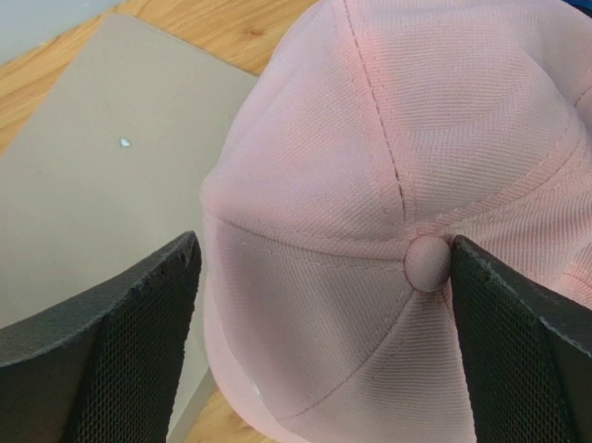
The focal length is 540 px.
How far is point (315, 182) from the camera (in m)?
0.144
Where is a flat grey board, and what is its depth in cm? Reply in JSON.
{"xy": [74, 199], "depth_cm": 40.1}
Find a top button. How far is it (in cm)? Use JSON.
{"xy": [425, 262], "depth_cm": 13.9}
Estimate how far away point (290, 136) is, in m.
0.153
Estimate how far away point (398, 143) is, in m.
0.141
